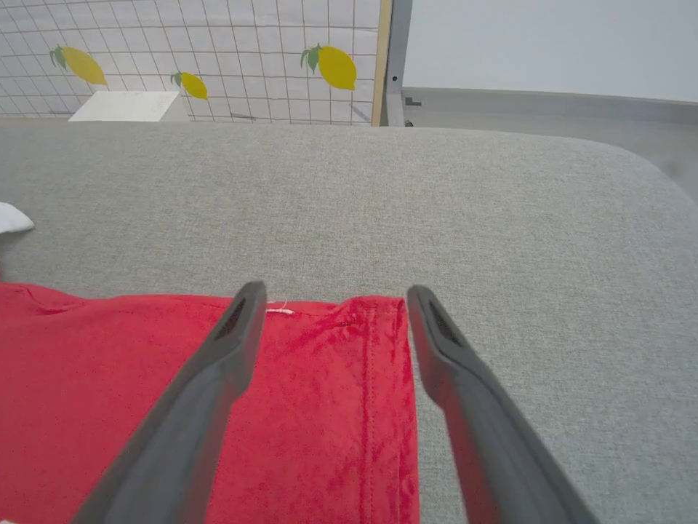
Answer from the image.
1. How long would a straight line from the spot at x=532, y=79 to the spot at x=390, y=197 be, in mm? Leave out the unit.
899
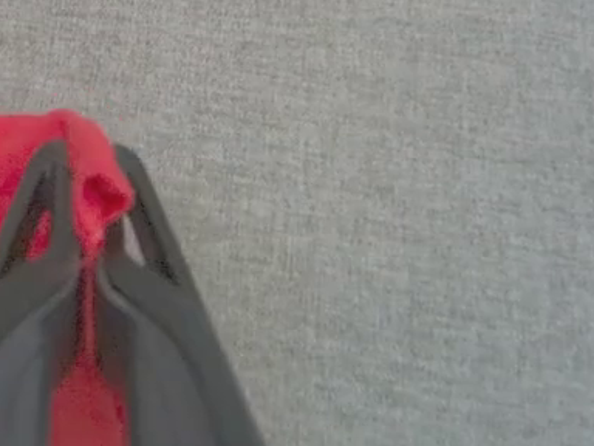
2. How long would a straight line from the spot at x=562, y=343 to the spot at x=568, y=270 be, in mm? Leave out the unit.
16
